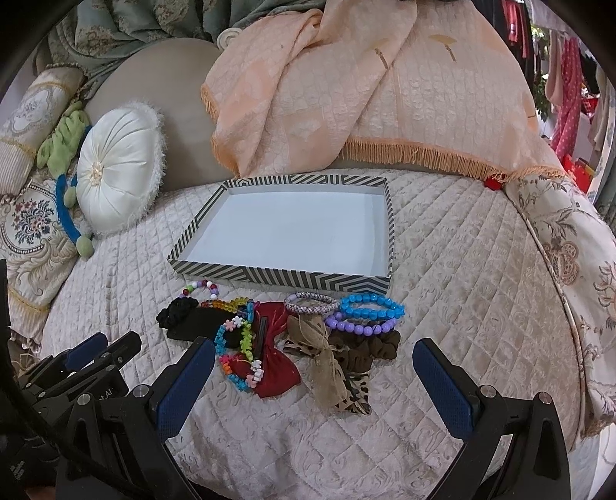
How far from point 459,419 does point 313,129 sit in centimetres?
50.6

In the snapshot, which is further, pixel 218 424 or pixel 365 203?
pixel 365 203

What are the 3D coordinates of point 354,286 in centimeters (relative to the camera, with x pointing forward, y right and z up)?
(27.8, 5.2, -1.6)

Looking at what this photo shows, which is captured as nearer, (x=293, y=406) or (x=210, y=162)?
(x=293, y=406)

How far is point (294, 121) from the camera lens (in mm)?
430

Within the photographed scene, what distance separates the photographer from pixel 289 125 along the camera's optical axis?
44.1 centimetres

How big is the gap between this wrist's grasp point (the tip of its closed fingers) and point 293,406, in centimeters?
12.6

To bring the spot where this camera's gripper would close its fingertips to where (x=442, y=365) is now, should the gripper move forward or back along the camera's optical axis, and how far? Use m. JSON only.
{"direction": "back", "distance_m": 0.048}

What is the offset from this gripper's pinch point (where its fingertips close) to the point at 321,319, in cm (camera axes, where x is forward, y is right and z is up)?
(11.6, 1.1, -1.2)

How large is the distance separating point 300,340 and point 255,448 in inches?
5.01

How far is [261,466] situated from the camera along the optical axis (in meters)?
0.17

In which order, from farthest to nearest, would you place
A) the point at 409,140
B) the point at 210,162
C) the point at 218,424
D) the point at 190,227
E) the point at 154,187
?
the point at 210,162 → the point at 154,187 → the point at 409,140 → the point at 190,227 → the point at 218,424

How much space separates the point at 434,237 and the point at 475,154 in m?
0.30

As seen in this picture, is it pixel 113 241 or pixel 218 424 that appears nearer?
pixel 218 424

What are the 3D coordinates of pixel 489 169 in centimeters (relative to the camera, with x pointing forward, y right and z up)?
(42.4, 44.4, 25.6)

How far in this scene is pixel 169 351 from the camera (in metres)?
0.26

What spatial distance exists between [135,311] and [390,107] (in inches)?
23.68

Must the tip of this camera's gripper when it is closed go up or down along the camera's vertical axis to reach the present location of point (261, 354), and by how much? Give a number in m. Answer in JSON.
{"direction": "down", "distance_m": 0.046}

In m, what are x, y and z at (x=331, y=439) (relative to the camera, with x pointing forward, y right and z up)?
(0.184, 0.020, -0.157)

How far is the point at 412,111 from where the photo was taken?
1.199 feet

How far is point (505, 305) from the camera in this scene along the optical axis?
0.24 metres

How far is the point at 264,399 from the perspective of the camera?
0.712ft

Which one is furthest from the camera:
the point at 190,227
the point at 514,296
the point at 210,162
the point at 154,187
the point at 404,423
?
the point at 210,162

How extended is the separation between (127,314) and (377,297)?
15.61 inches

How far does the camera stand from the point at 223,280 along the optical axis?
332mm

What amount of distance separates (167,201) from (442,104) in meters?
0.71

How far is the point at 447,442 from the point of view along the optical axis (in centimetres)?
15.8
